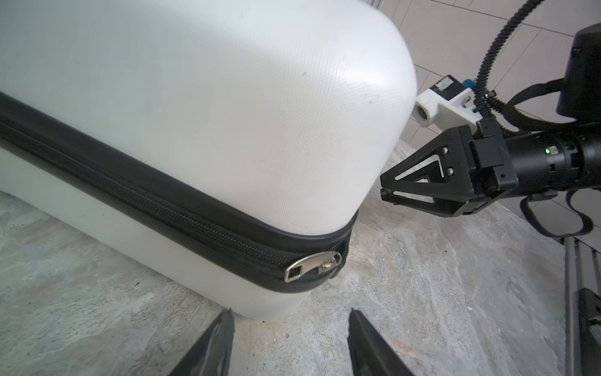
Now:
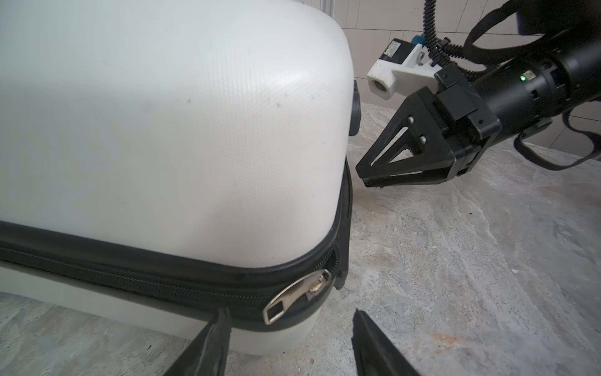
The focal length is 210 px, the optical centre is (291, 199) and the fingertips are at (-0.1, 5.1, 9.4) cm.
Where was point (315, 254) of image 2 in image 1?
[334, 237]
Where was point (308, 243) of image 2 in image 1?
[333, 226]
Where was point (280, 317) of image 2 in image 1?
[296, 279]
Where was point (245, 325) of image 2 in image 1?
[258, 279]
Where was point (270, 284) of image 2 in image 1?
[293, 250]
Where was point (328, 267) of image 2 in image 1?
[339, 252]
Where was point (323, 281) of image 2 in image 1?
[334, 262]
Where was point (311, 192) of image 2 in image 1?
[359, 182]
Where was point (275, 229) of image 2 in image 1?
[318, 204]
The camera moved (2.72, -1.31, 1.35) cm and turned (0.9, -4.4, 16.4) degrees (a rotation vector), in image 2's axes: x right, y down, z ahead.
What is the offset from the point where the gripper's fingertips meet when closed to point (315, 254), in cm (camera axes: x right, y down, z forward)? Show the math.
Same point in image 1: (334, 237)
Lens distortion: small
With the camera's turn undone = (334, 237) rotated by (-0.9, 4.4, -16.4) degrees = (361, 225)
Disparity in x = 361 - 315 = 46 px
Pixels from centre = 361 - 291 = 70 px
Depth = (focal length × move right - pixels from centre × move ahead) / disparity = (210 × 2.72 - 70 × 1.35) / 46 = (571.2 - 94.5) / 46 = 476.7 / 46 = 10.4 cm
Right of the camera ≈ 1.2 cm
Down from the camera ≈ 2.5 cm
Offset = (right, down, depth) - fingertips = (1.2, 2.5, 10.4) - (-0.1, 5.1, 9.4) = (1.3, -2.6, 1.0) cm
Between the fingers? no
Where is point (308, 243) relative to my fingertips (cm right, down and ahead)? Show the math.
Same point in image 1: (333, 226)
Lens distortion: small
With the camera's turn undone = (333, 226) rotated by (-0.9, 4.4, -16.4) degrees = (357, 214)
Disparity in x = 357 - 308 = 49 px
Pixels from centre = 357 - 291 = 66 px
Depth = (focal length × move right - pixels from centre × move ahead) / disparity = (210 × 2.72 - 66 × 1.35) / 49 = (571.2 - 89.1) / 49 = 482.1 / 49 = 9.8 cm
Right of the camera = (x - centre x) × depth / focal length = (308 - 291) × 9.8 / 210 = 0.8 cm
Down from the camera = (y - centre y) × depth / focal length = (243 - 199) × 9.8 / 210 = 2.1 cm
Offset = (right, down, depth) - fingertips = (0.8, 2.1, 9.8) - (-0.1, 5.1, 9.4) = (0.9, -3.0, 0.4) cm
Between the fingers? no
